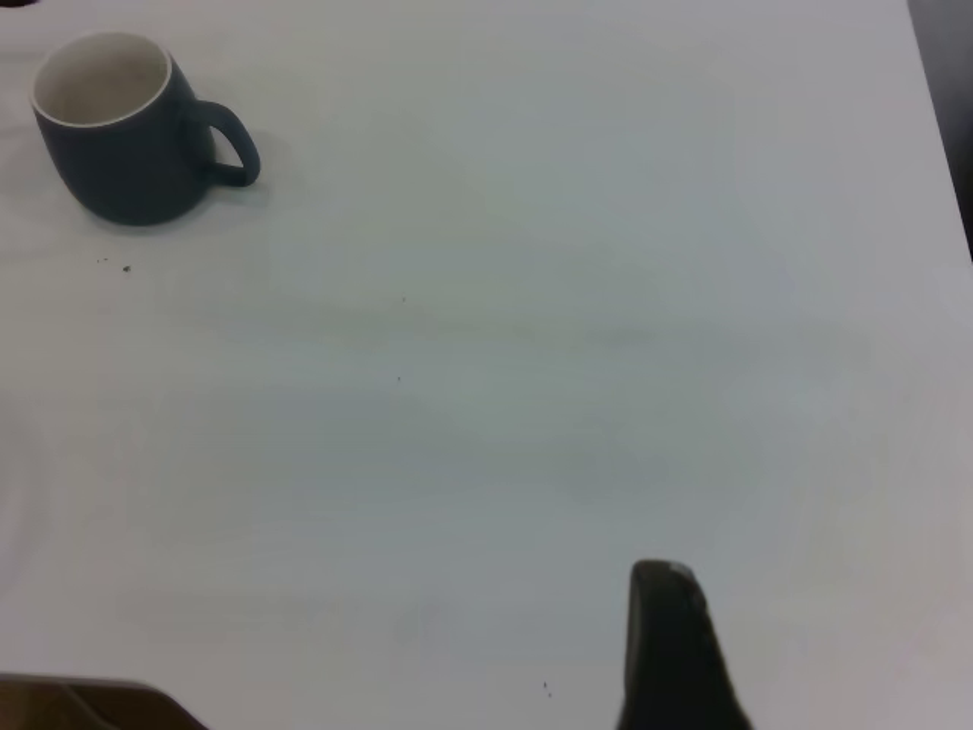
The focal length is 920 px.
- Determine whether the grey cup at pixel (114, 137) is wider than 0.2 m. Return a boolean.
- false
